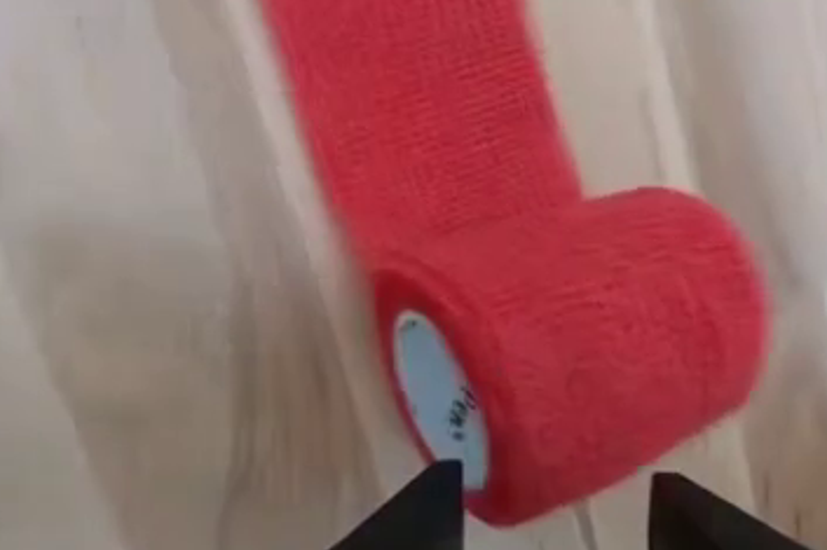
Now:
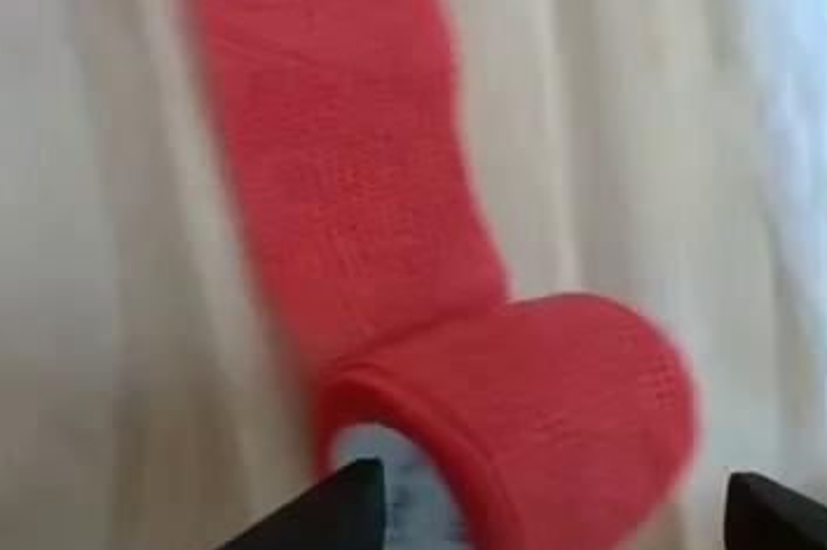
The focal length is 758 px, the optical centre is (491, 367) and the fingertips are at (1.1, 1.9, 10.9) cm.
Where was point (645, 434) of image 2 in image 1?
[695, 332]
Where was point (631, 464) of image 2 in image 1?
[675, 365]
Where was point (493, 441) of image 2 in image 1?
[514, 333]
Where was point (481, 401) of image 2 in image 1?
[504, 294]
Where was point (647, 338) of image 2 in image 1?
[714, 234]
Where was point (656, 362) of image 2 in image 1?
[720, 259]
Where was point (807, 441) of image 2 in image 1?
out of view
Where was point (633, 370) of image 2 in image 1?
[687, 267]
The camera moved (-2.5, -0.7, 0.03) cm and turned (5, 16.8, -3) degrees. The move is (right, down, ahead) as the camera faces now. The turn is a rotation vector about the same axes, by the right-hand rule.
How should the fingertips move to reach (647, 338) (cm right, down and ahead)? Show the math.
Match in image 1: (714, 234)
Lens distortion: small
With the camera's turn undone = (714, 234) rotated by (-5, -16.8, 3) degrees = (489, 311)
Disparity in x = 489 - 647 = -158 px
Pixels from centre = 489 - 491 = -2 px
Depth = (focal length × move right - pixels from centre × move ahead) / disparity = (758 × (-2.5) - (-2) × 0.03) / (-158) = (-1895 - (-0.06)) / (-158) = -1894.94 / (-158) = 12.0 cm
Right of the camera = (x - centre x) × depth / focal length = (647 - 491) × 12.0 / 758 = 2.5 cm
Down from the camera = (y - centre y) × depth / focal length = (338 - 367) × 12.0 / 758 = -0.5 cm
From the fingertips = (right, down, depth) - fingertips = (2.5, -0.5, 12.0) - (1.1, 1.9, 10.9) = (1.4, -2.4, 1.1) cm
Would the fingertips close on that exact spot? no
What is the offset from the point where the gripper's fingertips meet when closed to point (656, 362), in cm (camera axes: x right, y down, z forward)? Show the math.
Match in image 1: (720, 259)
Lens distortion: small
With the camera's turn undone = (720, 259) rotated by (-5, -16.8, 3) degrees = (494, 335)
Disparity in x = 494 - 656 = -162 px
Pixels from centre = 494 - 491 = 3 px
Depth = (focal length × move right - pixels from centre × move ahead) / disparity = (758 × (-2.5) - 3 × 0.03) / (-162) = (-1895 - 0.09) / (-162) = -1895.09 / (-162) = 11.7 cm
Right of the camera = (x - centre x) × depth / focal length = (656 - 491) × 11.7 / 758 = 2.5 cm
Down from the camera = (y - centre y) × depth / focal length = (362 - 367) × 11.7 / 758 = -0.1 cm
From the fingertips = (right, down, depth) - fingertips = (2.5, -0.1, 11.7) - (1.1, 1.9, 10.9) = (1.4, -2.0, 0.8) cm
Would the fingertips close on that exact spot? maybe
